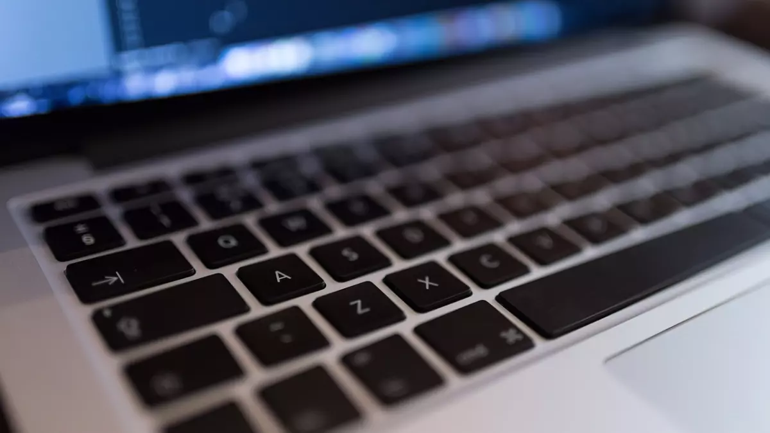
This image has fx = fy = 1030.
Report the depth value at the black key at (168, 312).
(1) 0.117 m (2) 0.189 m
(2)
